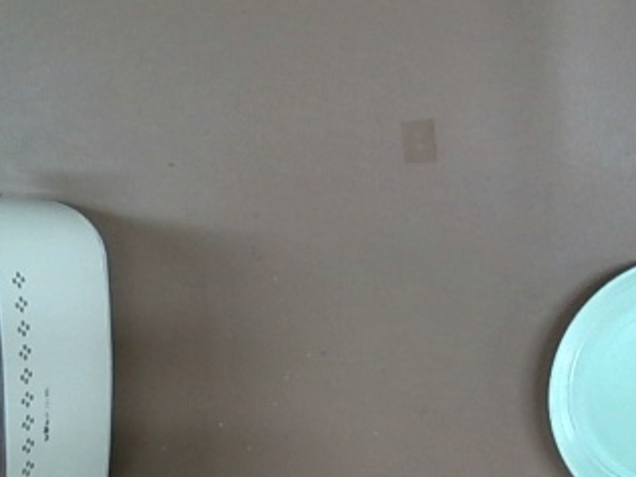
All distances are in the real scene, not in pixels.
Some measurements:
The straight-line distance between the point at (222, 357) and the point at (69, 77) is 23 cm.
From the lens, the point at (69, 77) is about 58 cm away.
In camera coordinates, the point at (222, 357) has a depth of 58 cm.
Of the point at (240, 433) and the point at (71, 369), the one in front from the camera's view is the point at (71, 369).
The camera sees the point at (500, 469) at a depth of 56 cm.
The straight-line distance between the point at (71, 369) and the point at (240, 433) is 14 cm.
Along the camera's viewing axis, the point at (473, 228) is 56 cm out.
